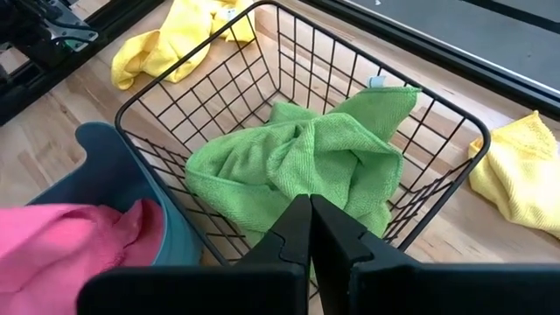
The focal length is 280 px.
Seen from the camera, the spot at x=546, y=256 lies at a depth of eleven inches.
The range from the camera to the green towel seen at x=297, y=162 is ten inches.
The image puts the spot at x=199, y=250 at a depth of thirteen inches.
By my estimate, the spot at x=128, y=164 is fourteen inches from the camera.
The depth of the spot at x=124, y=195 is fifteen inches.
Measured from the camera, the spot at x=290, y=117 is fourteen inches away.
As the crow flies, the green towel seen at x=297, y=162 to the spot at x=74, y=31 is twenty-one inches.
